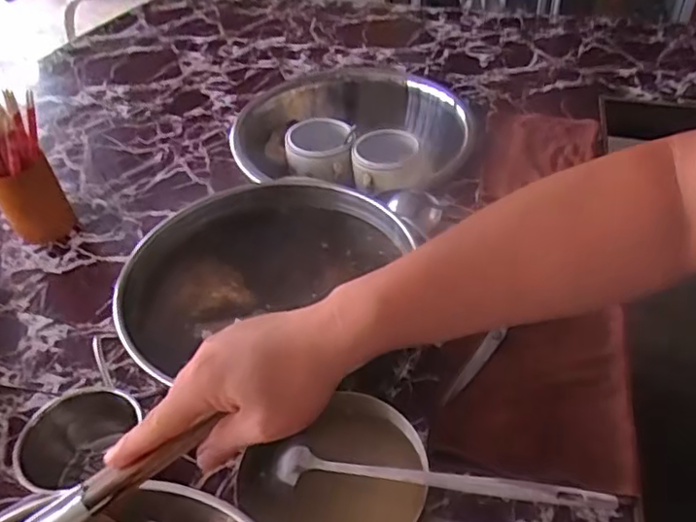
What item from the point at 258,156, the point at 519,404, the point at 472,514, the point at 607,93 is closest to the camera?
the point at 472,514

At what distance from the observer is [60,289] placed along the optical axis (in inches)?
35.17

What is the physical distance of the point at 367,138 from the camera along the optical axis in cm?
109.5

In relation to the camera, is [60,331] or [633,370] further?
[60,331]

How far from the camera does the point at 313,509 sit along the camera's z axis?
62.7 cm

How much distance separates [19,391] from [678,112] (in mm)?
1304

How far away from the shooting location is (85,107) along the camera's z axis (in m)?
1.257

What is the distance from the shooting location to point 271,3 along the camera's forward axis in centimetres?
158.2

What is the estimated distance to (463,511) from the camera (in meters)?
0.605

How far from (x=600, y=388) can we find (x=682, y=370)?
123 millimetres

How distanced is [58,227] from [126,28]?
737 mm

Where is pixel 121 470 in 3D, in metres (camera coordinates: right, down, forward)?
(-0.139, 0.130, 0.383)

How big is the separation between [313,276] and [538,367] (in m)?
0.306

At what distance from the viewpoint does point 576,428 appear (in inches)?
25.50

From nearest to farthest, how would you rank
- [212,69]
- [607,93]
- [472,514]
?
[472,514] → [607,93] → [212,69]

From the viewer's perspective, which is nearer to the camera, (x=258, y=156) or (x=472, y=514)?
(x=472, y=514)

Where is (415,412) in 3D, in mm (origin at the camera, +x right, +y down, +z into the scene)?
(80, 178, 698)

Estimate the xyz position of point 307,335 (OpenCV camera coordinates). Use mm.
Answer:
(-23, 44, 360)

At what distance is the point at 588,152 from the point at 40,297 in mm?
949

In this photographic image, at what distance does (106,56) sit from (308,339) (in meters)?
1.280

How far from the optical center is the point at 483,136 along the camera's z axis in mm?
1143

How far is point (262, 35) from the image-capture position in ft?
4.762
